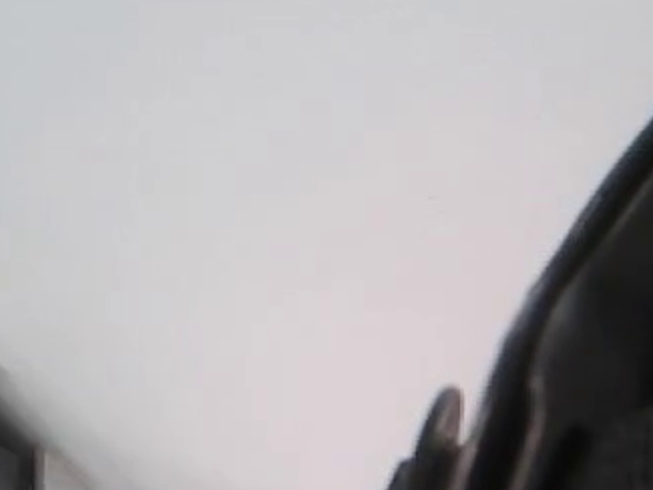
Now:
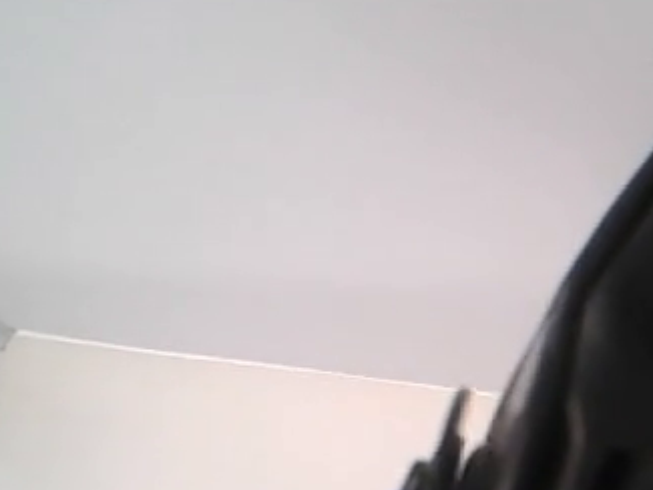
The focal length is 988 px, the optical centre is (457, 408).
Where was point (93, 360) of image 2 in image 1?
out of view
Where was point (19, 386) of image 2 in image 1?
out of view
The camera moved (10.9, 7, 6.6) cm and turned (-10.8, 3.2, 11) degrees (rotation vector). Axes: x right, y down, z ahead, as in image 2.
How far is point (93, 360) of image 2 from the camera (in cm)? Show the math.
Same point in image 1: out of view, so can't triangulate
Depth ≈ 116.0 cm
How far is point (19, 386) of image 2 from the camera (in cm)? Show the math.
Same point in image 1: out of view, so can't triangulate
Depth ≈ 121.6 cm
